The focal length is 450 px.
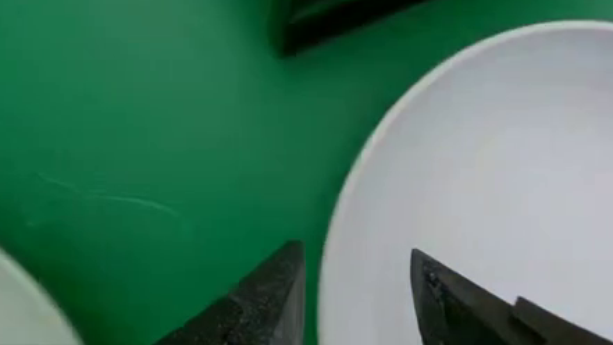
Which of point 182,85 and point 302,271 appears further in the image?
point 182,85

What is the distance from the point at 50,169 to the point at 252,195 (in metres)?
0.069

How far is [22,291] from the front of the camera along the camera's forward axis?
12.9 centimetres

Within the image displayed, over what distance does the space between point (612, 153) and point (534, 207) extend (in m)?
0.041

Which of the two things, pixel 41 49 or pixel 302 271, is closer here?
pixel 302 271

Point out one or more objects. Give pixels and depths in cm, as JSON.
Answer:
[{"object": "white plate", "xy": [528, 191], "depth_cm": 17.2}]

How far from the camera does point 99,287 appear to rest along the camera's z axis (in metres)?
0.150

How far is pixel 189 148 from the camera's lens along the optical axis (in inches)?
6.29

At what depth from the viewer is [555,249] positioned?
0.169 m

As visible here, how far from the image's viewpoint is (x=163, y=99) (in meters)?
0.161

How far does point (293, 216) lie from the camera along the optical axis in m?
0.162

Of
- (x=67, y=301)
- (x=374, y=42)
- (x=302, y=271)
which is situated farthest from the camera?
(x=374, y=42)

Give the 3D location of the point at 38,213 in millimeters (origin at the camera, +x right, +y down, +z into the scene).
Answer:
(-90, 14, 150)

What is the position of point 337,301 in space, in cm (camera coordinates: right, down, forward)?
(1.0, 4.3, 15.1)

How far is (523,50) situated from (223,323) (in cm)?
14.8

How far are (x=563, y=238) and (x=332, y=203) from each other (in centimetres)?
9.0

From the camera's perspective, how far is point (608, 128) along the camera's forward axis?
0.586 ft

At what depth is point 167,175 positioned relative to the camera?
158mm
